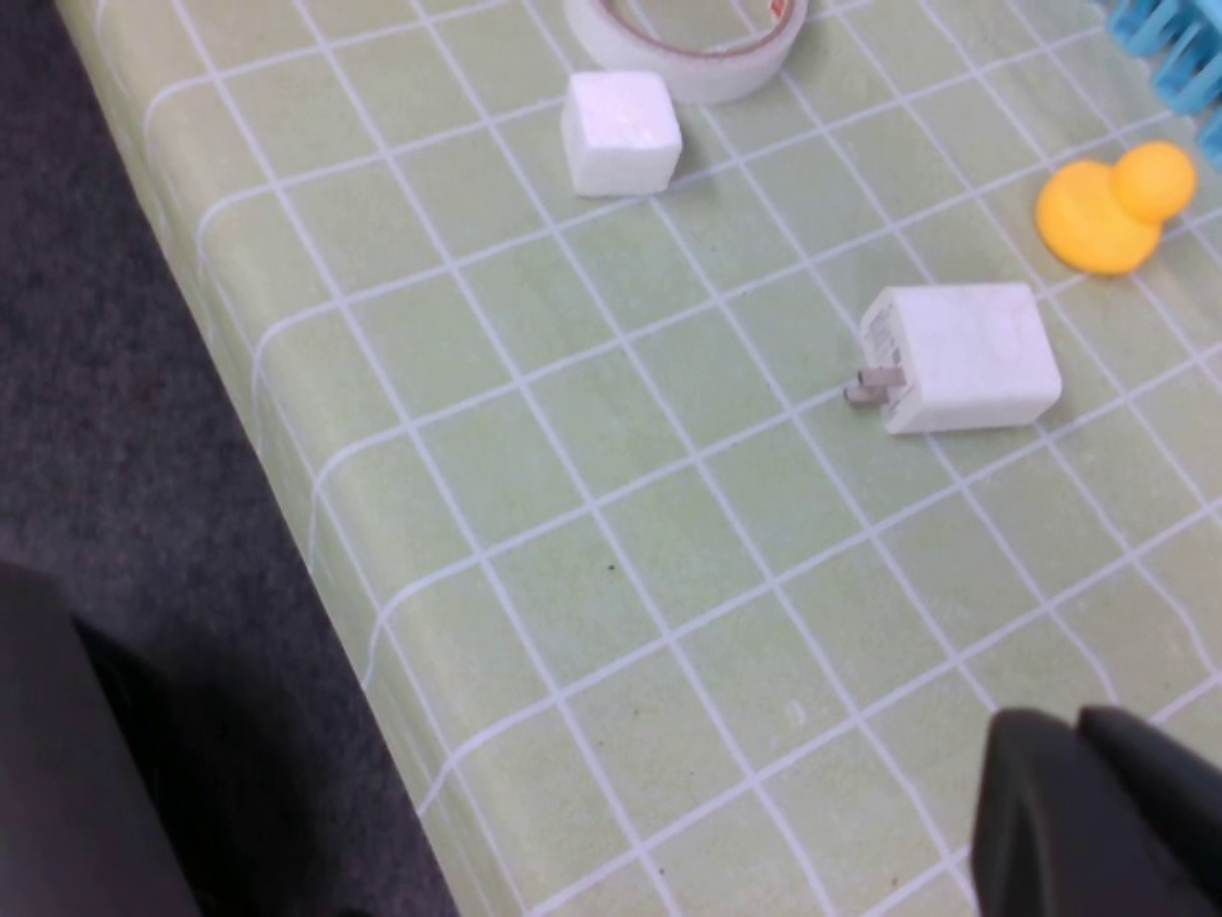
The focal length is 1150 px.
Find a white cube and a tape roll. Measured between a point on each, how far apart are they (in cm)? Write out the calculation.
White cube: at (617, 123), depth ~ 38.3 cm
Tape roll: at (701, 77), depth ~ 41.8 cm
Offset across the image ~ 4.1 cm
Depth offset = 41.8 - 38.3 = 3.5 cm
Total distance = sqrt(offset across the image**2 + depth offset**2) = sqrt(4.1**2 + 3.5**2) = 5.4 cm
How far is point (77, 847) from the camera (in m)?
0.638
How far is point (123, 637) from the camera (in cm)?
81.1
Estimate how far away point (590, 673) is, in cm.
33.3
